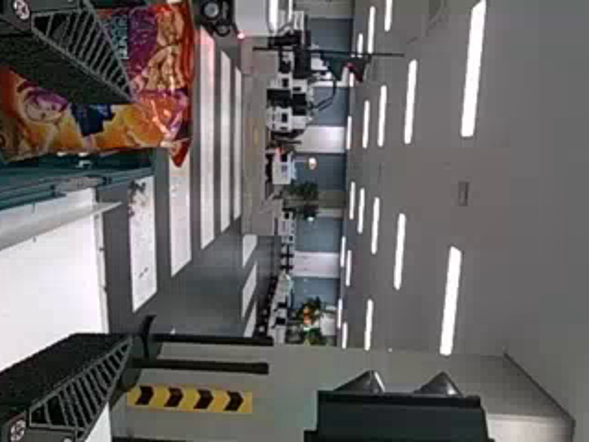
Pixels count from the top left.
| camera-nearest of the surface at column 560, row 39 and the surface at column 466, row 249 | the surface at column 560, row 39 |
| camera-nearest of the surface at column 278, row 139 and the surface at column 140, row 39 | the surface at column 140, row 39 |
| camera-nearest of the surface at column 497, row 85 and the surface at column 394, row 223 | the surface at column 497, row 85 |
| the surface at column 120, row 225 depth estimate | 2.32 m |
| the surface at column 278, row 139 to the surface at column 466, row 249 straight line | 6.85 m |
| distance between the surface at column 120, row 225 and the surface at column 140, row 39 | 2.12 m |
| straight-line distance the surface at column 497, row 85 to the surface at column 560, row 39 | 0.82 m |
